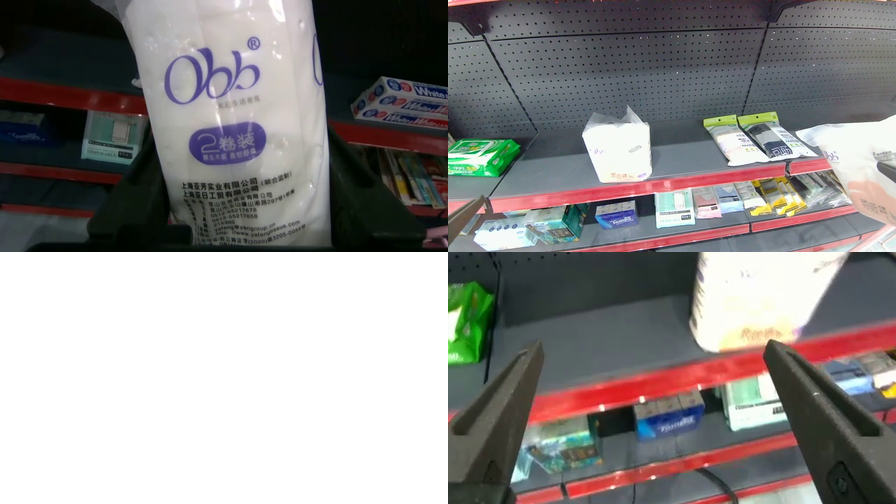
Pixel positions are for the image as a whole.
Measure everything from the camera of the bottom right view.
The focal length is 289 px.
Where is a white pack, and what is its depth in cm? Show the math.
Position in the image: (767, 277)
Endpoints: (695, 274), (835, 274)
Size in pixels = 835 - 695 = 140 px
Physical size ≈ 15.7 cm
Depth = focal length × physical size / size in pixels = 289 × 15.7 / 140 = 32.4 cm
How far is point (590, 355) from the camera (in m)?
0.40
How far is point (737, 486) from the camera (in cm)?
103.7
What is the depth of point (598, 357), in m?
0.40
